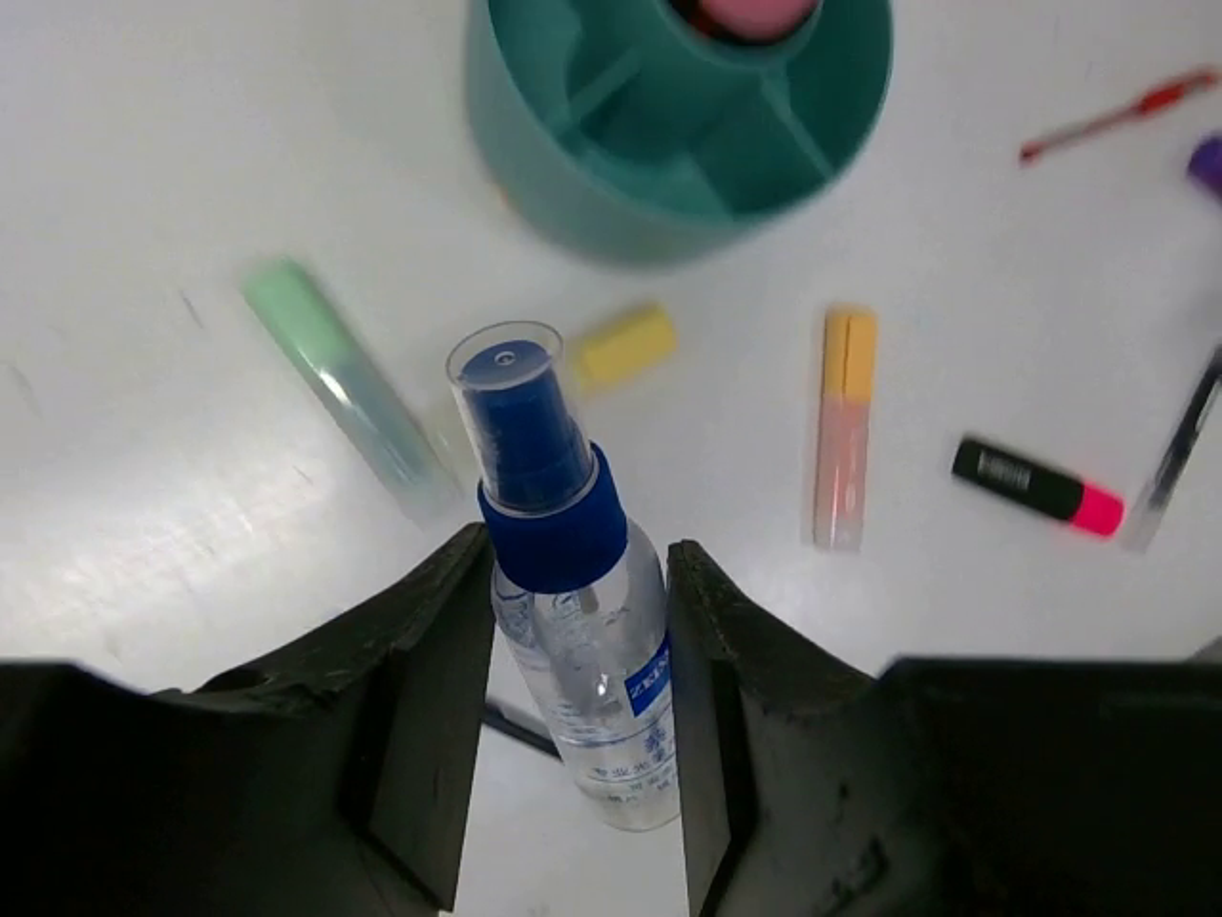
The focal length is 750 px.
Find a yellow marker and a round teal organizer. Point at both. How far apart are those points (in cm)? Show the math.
Yellow marker: pixel (634, 342), depth ≈ 32.6 cm
Round teal organizer: pixel (646, 142), depth ≈ 28.7 cm
Difference across the image ≈ 7.1 cm
Depth difference = 32.6 - 28.7 = 3.9 cm
Distance = sqrt(difference across the image^2 + depth difference^2) = sqrt(7.1^2 + 3.9^2) = 8.1 cm
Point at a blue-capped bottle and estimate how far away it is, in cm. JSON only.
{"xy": [579, 593], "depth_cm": 13.4}
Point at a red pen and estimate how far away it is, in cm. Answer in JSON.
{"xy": [1165, 96], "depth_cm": 42.0}
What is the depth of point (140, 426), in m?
0.284
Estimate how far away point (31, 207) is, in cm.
27.2
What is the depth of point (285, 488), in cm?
30.0
